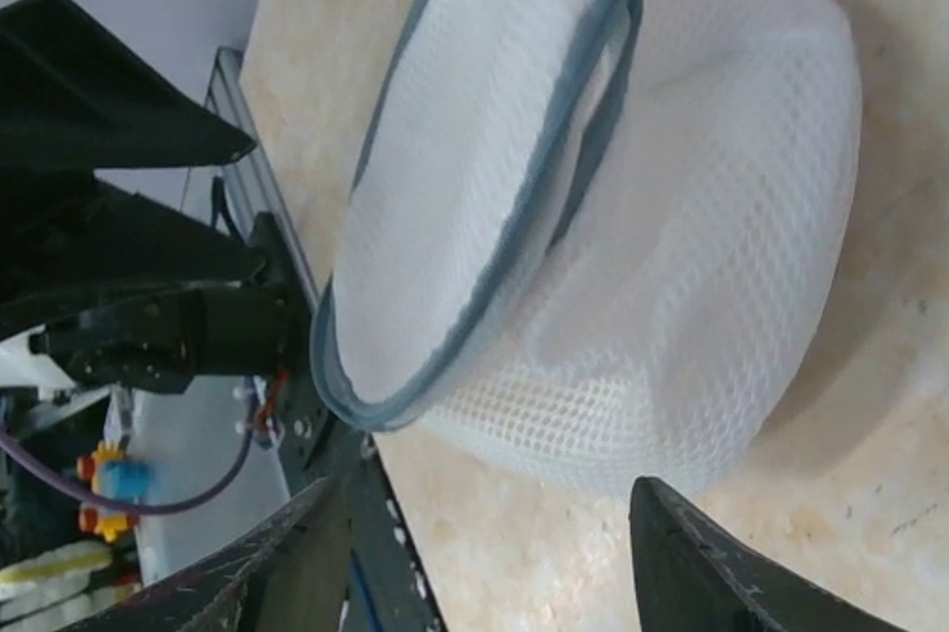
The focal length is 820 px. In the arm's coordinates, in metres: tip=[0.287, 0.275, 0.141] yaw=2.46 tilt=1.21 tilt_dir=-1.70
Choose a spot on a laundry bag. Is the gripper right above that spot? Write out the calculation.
Laundry bag: at (568, 308)
Where the gripper would land: (869, 469)
Gap right in the image ≈ -0.026 m
Gap up in the image ≈ 0.040 m
Image right, in the arm's axes = (cos(yaw), sin(yaw)) = (cos(2.46), sin(2.46)) = (-0.777, 0.630)
Image up, in the arm's axes = (-sin(yaw), cos(yaw)) = (-0.630, -0.777)
Move = gap right × image right + gap up × image up = -0.026 × (-0.777, 0.630) + 0.040 × (-0.630, -0.777) = (-0.005, -0.047) m
New position = tip + move = (0.287, 0.275) + (-0.005, -0.047) = (0.282, 0.228) m
Length of the move = √((-0.005)² + (-0.047)²) = 0.047 m
Lined up (within 0.02 m)? 0.047 ≥ 0.02, so no
